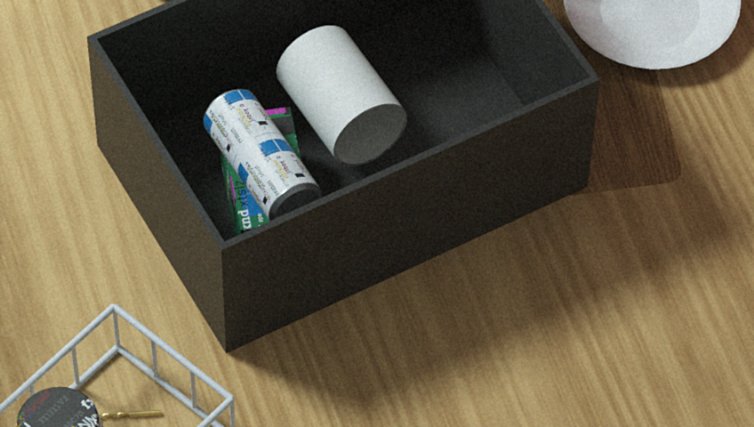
**Depth estimate for the point at (716, 6), please. (in m) Reply in plain English.**
3.22 m from the camera.

**What's the depth of the mug at pixel (341, 95) in this frame? (in m) Reply in plain English.**
3.02 m.

**How far is the can at pixel (260, 154) from me, looking through this camera? (in m) Reply in plain English.**
Close to 2.96 m.

**what is distance of the point at (20, 256) to the camera
(in m) Reply in plain English.**
3.06 m or so.

